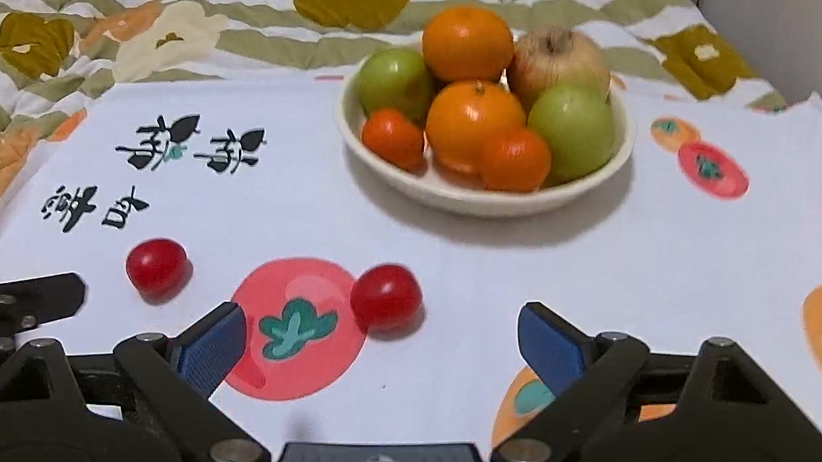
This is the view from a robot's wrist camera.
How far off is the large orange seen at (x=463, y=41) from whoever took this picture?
~285 mm
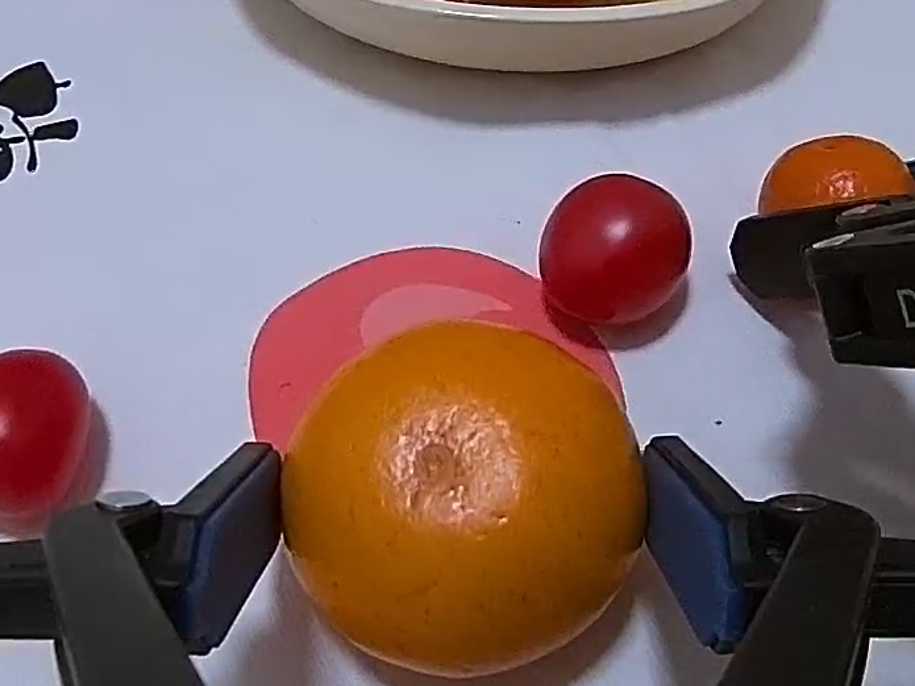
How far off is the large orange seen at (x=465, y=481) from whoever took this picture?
~132 mm
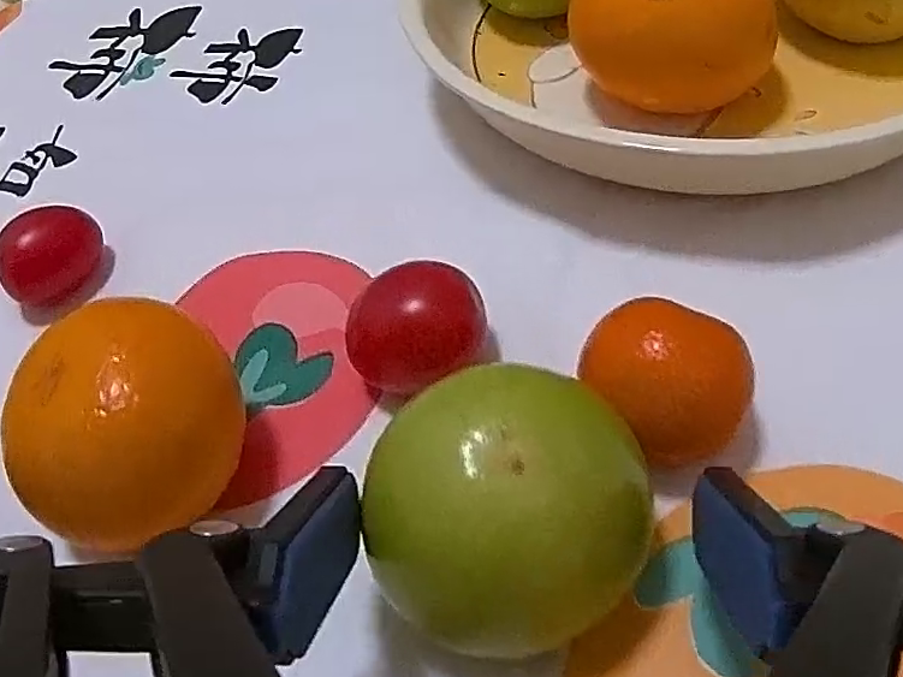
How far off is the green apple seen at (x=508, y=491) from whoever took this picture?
~124 mm
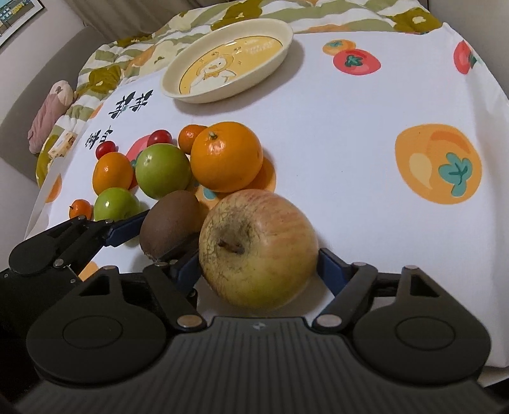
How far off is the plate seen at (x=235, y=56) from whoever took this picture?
~309 mm
